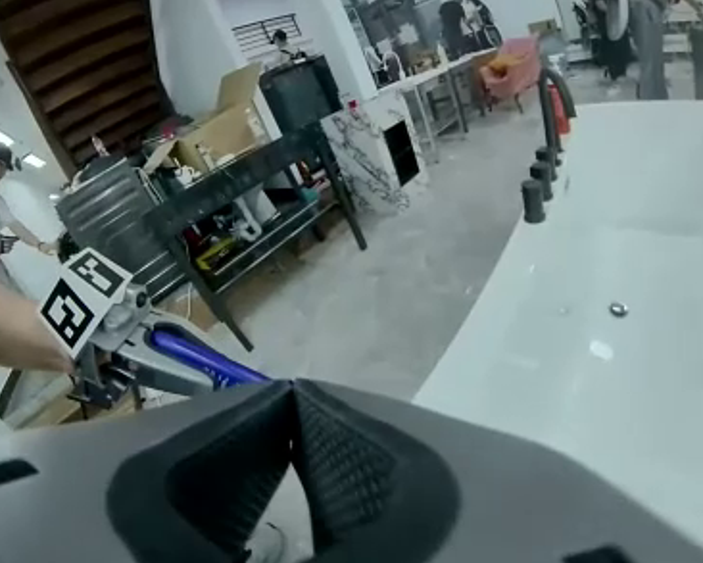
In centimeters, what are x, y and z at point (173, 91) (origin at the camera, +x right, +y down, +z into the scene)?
(-183.3, -200.8, 228.7)

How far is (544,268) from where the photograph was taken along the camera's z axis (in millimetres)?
496

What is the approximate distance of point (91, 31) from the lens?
3.933ft

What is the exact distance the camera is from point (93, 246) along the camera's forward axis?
3.995 feet

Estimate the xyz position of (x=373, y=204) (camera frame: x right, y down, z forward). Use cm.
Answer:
(18.1, -58.5, 220.2)

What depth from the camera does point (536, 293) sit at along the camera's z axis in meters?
0.464

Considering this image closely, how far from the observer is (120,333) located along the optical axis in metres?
0.219

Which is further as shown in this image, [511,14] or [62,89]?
[511,14]

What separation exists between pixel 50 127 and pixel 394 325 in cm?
337.1

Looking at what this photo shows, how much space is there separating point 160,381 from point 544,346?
0.472m

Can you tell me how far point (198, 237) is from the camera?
1890 mm

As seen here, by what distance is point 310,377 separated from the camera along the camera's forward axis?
47.53 inches

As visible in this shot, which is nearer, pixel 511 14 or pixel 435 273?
pixel 435 273

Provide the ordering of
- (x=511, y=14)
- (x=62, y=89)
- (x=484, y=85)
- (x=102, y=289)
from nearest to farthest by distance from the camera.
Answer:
(x=102, y=289)
(x=62, y=89)
(x=484, y=85)
(x=511, y=14)

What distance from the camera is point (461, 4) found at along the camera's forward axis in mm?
3716

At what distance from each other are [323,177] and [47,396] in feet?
8.537

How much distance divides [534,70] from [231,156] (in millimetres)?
3714

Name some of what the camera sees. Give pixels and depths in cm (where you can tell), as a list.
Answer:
- bottle [193,362]: 26.0 cm
- tub [671,304]
